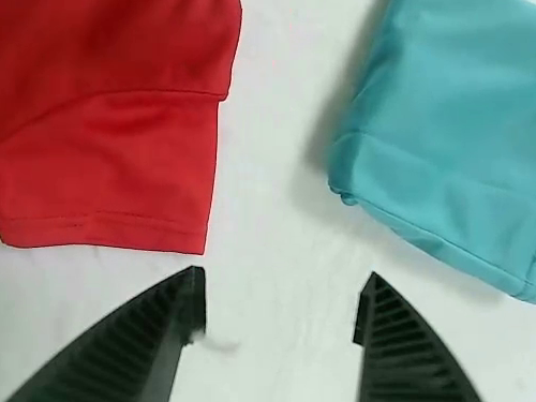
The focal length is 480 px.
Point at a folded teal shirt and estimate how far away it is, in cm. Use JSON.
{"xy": [462, 134], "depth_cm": 24.6}
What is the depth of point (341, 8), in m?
0.257
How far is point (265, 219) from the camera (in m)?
0.266
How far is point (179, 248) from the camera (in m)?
0.257
